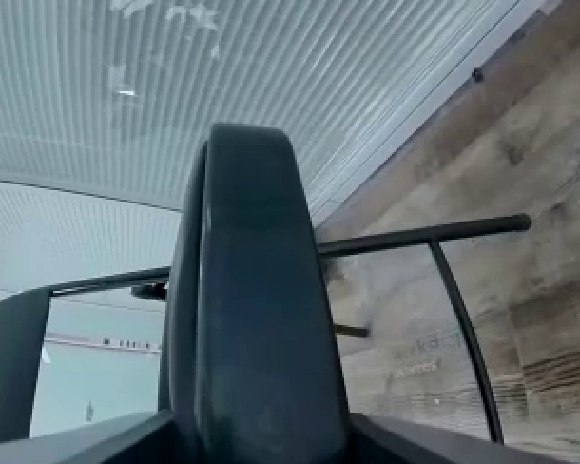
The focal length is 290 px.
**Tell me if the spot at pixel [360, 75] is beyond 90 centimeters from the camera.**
No

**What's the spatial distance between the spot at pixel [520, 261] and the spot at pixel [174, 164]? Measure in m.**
It's about 0.750 meters.

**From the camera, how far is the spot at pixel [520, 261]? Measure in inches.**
14.2 inches or so.

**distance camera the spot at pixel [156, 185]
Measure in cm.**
Looks like 75.5 centimeters.

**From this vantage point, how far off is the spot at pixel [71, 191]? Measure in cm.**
It's 70.6 centimeters away.

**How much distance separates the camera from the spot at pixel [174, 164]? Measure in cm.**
Close to 70.7 centimeters.

